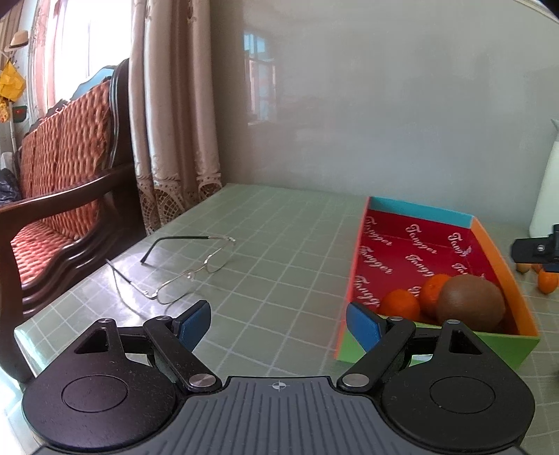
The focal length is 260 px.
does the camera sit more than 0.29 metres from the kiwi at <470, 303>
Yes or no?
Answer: No.
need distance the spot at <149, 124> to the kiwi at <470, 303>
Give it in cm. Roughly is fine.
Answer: 62 centimetres.
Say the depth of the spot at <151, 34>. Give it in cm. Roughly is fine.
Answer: 38 centimetres.
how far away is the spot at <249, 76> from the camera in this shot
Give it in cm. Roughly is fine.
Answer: 51 centimetres.
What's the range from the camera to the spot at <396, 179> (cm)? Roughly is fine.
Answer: 49 centimetres.
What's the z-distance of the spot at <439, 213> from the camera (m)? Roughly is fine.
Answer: 0.32 metres.
